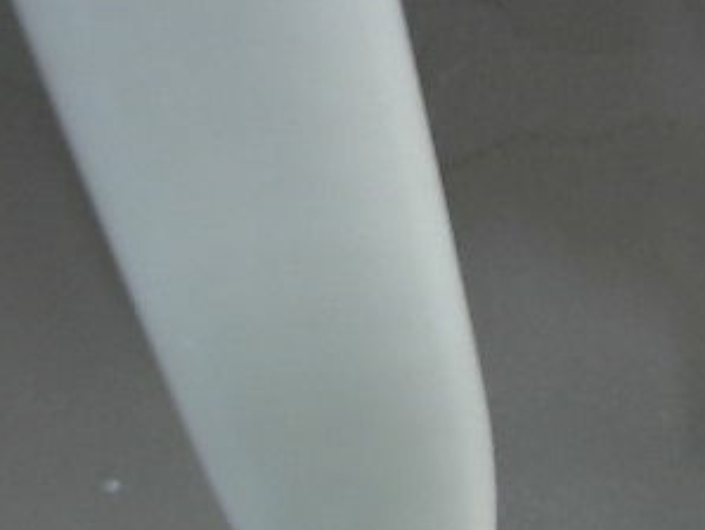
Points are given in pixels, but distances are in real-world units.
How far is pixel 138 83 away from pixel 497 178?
0.065 meters

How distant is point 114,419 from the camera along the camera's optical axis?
20.0 centimetres

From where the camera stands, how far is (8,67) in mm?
175

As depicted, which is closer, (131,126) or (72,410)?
(131,126)

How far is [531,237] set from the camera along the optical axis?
0.599ft

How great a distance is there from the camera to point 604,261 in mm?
184

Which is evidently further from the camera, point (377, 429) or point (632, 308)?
point (632, 308)

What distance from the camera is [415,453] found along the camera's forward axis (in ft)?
0.512

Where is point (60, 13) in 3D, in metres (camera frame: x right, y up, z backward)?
(-0.034, 0.030, -0.137)

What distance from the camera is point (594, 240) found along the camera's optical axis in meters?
0.182

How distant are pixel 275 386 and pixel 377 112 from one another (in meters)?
0.039

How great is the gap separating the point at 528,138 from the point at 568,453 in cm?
6.2

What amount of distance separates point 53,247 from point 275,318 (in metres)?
0.057

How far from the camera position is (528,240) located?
18.3 cm

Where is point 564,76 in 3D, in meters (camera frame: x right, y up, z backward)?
(0.033, 0.030, -0.171)

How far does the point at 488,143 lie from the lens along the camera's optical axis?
0.176 m

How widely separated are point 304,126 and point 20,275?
0.073 metres

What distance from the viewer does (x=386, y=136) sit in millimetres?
145

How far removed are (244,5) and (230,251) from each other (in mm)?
31

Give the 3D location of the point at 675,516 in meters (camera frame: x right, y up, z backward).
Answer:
(0.063, -0.049, -0.205)
